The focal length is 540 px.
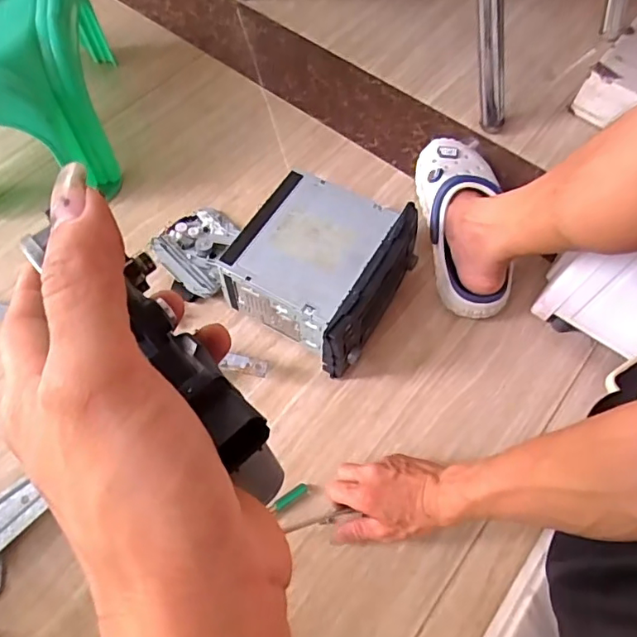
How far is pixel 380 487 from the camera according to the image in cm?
56.4

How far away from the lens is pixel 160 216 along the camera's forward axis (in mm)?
791

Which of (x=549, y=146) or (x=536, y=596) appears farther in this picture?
(x=549, y=146)

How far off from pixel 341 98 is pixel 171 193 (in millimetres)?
315

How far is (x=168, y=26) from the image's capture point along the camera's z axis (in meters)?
0.908

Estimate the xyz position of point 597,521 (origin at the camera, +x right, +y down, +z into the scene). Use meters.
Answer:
(0.194, 0.141, 0.388)

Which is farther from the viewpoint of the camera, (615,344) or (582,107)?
(582,107)

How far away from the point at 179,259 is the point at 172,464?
0.615 metres

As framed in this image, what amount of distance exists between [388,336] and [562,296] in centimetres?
22.0

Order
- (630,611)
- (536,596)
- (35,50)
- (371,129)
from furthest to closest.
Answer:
(371,129), (35,50), (536,596), (630,611)

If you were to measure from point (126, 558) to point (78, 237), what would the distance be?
0.087 meters

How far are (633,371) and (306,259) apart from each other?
36.1 centimetres

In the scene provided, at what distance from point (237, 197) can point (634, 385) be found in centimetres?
56.0

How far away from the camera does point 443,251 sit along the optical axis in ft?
2.329

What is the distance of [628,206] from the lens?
0.434 meters

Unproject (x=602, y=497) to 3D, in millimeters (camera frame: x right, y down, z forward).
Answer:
(191, 120, 375)

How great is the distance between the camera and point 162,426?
14.1cm

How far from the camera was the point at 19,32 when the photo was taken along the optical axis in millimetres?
595

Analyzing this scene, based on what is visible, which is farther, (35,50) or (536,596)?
(35,50)

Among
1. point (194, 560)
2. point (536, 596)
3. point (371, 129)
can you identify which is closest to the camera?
point (194, 560)

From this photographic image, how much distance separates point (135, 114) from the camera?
856 millimetres

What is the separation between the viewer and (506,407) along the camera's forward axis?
2.253ft

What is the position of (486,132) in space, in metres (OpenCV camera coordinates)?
(0.269, -0.299, 0.862)
